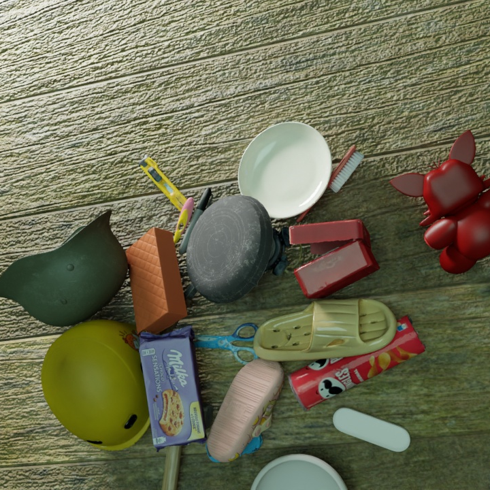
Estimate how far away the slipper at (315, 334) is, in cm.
106.6
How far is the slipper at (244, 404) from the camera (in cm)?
110.6
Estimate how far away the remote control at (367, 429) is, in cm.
108.3
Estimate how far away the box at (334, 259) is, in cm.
105.1
